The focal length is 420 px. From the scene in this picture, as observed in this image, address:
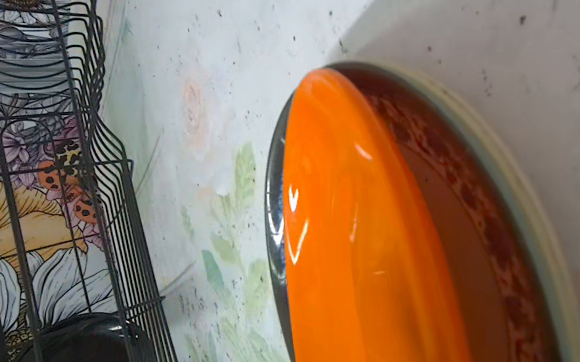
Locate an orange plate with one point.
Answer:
(367, 286)

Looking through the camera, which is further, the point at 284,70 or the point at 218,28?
the point at 218,28

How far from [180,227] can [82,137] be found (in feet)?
1.10

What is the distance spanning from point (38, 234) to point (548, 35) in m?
0.89

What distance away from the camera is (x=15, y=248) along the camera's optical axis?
82.2 centimetres

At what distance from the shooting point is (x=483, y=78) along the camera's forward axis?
114mm

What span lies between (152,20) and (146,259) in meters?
0.29

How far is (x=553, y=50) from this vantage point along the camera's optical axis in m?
0.09

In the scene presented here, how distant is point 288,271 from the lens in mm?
172

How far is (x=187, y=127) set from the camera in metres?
0.36

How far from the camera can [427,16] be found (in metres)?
0.13

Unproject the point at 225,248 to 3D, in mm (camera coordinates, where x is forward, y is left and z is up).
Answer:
(333, 43, -46)

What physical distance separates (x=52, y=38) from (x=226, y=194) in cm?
65.4

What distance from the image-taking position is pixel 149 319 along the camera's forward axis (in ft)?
1.95

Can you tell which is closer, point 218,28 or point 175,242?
point 218,28

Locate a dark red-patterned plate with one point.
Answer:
(489, 222)

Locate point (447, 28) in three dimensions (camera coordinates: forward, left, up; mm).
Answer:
(123, -50, 46)

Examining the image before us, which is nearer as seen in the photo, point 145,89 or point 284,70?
point 284,70

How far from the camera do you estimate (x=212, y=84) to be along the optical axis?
300mm
